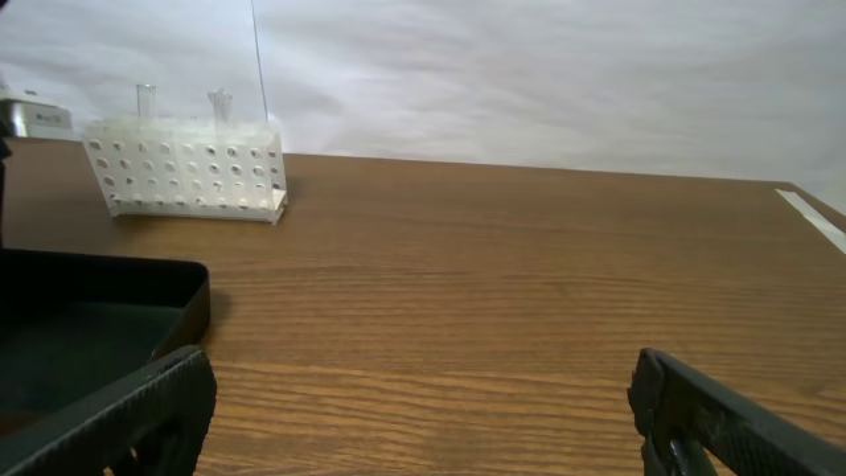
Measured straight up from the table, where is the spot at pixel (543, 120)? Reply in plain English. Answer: The spot at pixel (543, 120) is 6.9 cm above the table.
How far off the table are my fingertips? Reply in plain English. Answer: The tool tip's height over the table is 16.8 cm.
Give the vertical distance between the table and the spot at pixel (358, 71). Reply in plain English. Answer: Measured up from the table, the spot at pixel (358, 71) is at 11.9 cm.
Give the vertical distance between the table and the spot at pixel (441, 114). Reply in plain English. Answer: The spot at pixel (441, 114) is 6.9 cm above the table.
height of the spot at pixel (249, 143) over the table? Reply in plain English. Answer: Relative to the table, the height of the spot at pixel (249, 143) is 8.6 cm.
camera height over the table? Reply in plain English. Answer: The camera is 24.9 cm above the table.
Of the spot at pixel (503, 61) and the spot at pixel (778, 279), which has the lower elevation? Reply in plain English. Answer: Of the spot at pixel (503, 61) and the spot at pixel (778, 279), the spot at pixel (778, 279) is lower.
